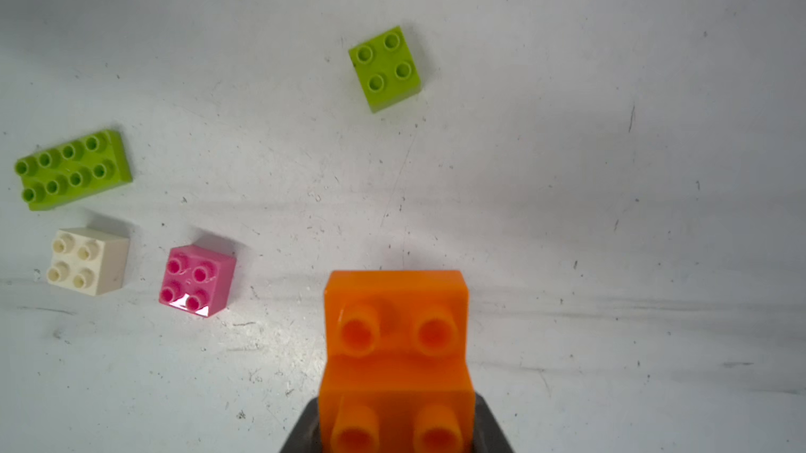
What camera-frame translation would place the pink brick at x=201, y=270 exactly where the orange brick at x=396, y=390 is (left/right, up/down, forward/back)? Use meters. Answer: Right 0.113 m; down 0.003 m; back 0.134 m.
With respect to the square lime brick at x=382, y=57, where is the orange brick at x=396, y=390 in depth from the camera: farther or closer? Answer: Closer.
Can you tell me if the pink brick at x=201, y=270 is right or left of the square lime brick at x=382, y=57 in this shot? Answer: Left.
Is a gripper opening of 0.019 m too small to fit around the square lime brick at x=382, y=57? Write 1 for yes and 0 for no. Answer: 1
